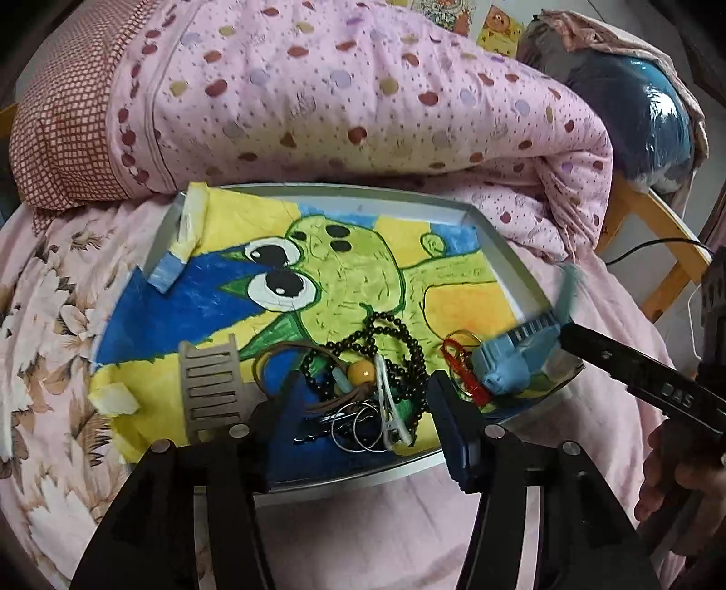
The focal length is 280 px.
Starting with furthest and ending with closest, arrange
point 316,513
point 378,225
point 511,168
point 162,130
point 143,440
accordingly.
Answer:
point 511,168, point 378,225, point 162,130, point 316,513, point 143,440

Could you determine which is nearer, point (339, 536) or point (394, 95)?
point (339, 536)

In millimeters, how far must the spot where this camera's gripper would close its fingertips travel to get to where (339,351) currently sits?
57

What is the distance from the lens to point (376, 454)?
147mm

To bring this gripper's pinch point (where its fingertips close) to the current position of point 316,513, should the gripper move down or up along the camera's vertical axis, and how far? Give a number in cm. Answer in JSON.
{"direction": "down", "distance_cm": 7.9}

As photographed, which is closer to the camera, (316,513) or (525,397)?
(316,513)

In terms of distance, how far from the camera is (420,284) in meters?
0.254

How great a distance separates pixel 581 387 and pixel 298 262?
310 millimetres

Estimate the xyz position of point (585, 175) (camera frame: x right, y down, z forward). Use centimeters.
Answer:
(31.9, -18.9, 27.4)

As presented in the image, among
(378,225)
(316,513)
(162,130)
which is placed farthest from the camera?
(378,225)

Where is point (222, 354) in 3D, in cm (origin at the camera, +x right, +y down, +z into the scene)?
(-6.6, 2.3, 11.7)

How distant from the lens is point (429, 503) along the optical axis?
5.35 inches

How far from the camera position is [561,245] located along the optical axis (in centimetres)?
34.2

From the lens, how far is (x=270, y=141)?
0.695 ft

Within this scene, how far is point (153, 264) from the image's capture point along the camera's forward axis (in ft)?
0.525

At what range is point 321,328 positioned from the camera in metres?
0.199

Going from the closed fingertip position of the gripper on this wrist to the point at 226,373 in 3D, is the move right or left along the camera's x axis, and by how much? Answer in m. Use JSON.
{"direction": "left", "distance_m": 0.062}

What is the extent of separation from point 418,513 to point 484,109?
1.101 ft

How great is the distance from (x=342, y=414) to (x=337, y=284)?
113 mm

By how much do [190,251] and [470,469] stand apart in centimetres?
23.8

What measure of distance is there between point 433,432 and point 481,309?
0.452 ft

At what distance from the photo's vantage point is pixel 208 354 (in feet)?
0.374

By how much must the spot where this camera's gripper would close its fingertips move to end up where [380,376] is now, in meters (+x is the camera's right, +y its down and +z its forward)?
(0.010, 0.006, 0.030)

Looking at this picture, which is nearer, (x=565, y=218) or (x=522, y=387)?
(x=522, y=387)

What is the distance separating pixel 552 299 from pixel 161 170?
472mm

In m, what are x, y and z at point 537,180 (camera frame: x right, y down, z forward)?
(0.268, -0.195, 0.339)

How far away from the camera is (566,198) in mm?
313
